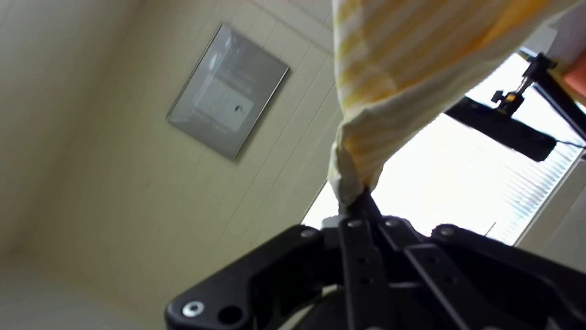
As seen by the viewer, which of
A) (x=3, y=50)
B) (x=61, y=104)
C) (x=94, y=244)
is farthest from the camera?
(x=94, y=244)

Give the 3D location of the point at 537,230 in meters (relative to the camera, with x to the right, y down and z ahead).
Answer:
(1.431, 0.376, 1.991)

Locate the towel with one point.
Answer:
[394,59]

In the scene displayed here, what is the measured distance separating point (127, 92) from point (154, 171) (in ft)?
1.442

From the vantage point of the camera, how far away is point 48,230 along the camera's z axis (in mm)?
1888

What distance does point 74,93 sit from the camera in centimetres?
164.5

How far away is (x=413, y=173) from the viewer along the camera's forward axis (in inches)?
76.05

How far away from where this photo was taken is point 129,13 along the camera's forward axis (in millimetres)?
1698

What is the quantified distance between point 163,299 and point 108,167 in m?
0.807

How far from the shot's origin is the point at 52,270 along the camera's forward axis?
1.930 metres

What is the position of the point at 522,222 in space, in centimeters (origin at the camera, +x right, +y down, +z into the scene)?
(133.3, 32.2, 197.8)

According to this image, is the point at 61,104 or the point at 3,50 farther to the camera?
the point at 61,104

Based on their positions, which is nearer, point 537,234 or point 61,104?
point 61,104

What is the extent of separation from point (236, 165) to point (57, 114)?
2.900 feet

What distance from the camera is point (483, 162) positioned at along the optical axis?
1.919 metres

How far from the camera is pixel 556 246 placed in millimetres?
1998

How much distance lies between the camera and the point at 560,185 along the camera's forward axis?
194.9 cm

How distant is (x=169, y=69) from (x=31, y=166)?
0.819 meters
